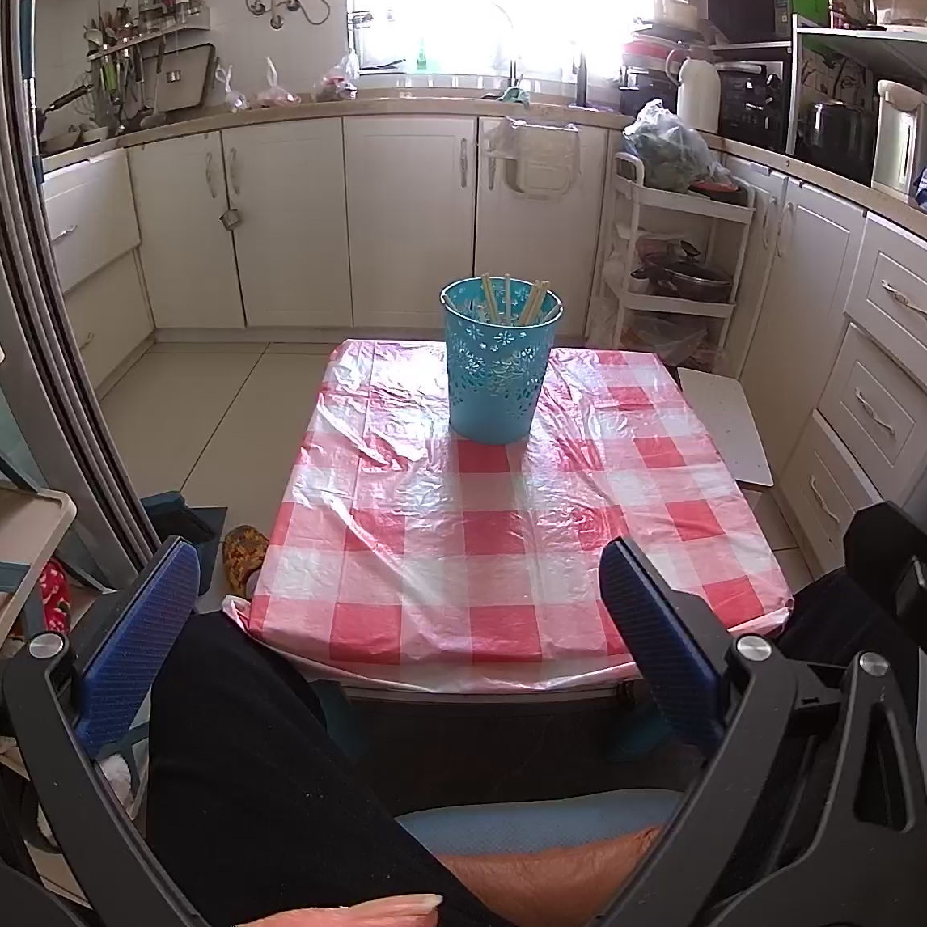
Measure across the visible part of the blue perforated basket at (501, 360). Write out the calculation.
Physical size ≈ 10.7 cm
Edge pixels: (446, 354), (545, 372)
Size in the image = √((545 − 446)² + (372 − 354)²) = 101 px
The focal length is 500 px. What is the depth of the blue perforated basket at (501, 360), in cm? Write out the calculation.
Distance = focal length × physical size / size in the image = 500 × 10.7 / 101 = 53.0 cm
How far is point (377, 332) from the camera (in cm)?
160.0
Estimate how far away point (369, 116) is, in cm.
121.4
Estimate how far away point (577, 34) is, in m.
1.396
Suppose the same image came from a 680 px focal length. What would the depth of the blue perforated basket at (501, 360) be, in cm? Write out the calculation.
Distance = focal length × physical size / size in the image = 680 × 10.7 / 101 = 72.0 cm
